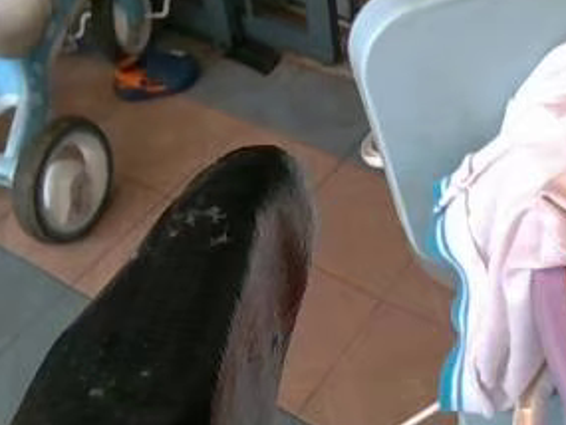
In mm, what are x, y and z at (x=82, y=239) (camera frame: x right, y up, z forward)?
(-272, -34, 1180)

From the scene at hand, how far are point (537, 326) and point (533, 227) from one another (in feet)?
0.133

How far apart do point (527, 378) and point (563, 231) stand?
0.235ft

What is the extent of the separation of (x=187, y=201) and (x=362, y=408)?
36.28 inches

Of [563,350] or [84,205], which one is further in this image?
[84,205]

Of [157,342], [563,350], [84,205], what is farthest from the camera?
[84,205]

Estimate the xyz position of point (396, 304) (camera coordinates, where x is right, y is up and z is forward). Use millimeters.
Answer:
(146, -117, 1037)

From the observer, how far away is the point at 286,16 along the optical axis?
1.362 metres

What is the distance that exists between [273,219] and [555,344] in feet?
0.823

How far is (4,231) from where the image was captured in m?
1.216

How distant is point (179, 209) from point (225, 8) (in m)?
1.311

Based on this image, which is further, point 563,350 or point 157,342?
point 563,350

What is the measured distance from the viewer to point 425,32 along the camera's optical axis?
0.404m

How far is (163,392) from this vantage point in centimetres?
6.3

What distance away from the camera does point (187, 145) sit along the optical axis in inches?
49.88

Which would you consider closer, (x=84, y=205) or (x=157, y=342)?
(x=157, y=342)

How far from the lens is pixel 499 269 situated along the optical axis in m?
0.347

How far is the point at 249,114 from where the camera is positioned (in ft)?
4.241

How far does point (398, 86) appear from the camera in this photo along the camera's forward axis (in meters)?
0.417

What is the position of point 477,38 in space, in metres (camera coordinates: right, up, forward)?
(0.102, 0.091, 0.409)

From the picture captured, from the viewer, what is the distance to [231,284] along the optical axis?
7.2cm

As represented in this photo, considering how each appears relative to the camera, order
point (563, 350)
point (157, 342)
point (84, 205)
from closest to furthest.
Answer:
point (157, 342), point (563, 350), point (84, 205)

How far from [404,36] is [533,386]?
0.595 ft
